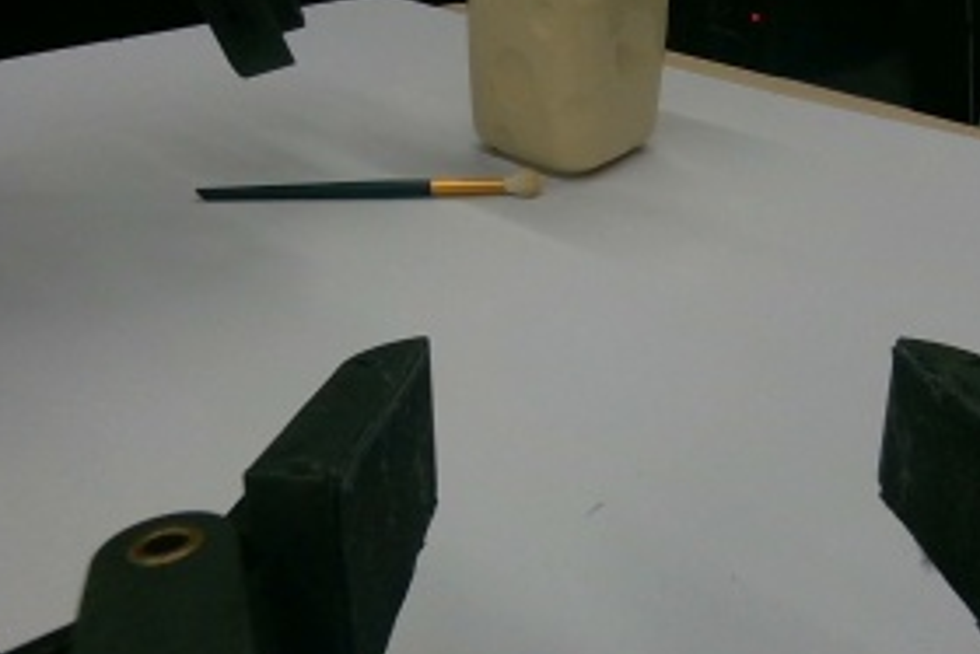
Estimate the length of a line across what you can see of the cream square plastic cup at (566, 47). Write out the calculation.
True span ~ 9.5 cm
Edge pixels: (470, 47), (663, 47)
Span in pixels = 663 - 470 = 193 px
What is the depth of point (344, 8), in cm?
65.5
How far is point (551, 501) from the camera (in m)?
0.214
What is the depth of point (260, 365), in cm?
25.7
